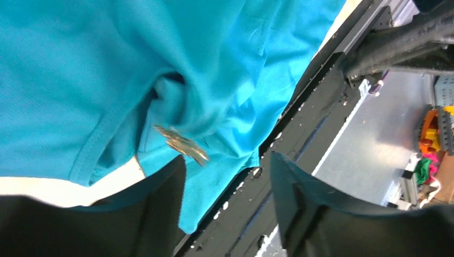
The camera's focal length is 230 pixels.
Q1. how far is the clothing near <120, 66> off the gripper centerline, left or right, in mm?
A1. 93 millimeters to the left.

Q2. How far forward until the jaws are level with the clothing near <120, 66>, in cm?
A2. 8.4 centimeters.

